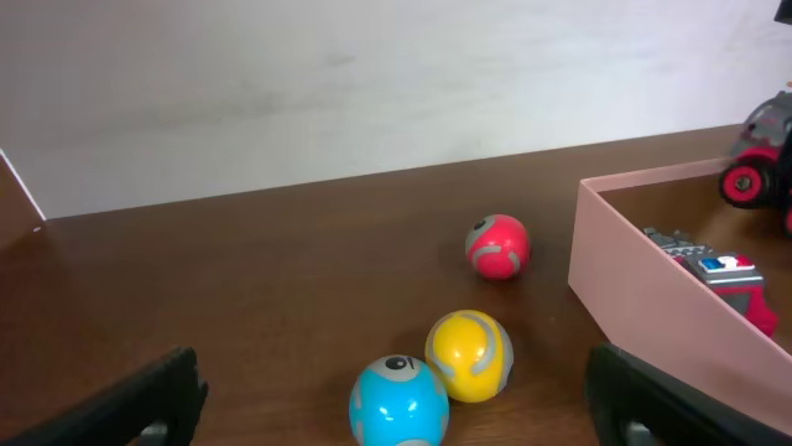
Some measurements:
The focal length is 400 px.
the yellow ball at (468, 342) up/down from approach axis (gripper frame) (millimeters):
104 down
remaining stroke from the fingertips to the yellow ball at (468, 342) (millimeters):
121
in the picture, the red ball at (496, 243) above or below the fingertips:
above
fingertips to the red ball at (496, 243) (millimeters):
269
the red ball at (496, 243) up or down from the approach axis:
down
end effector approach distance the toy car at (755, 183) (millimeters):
177
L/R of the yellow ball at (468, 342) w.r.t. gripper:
right
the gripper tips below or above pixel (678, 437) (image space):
above
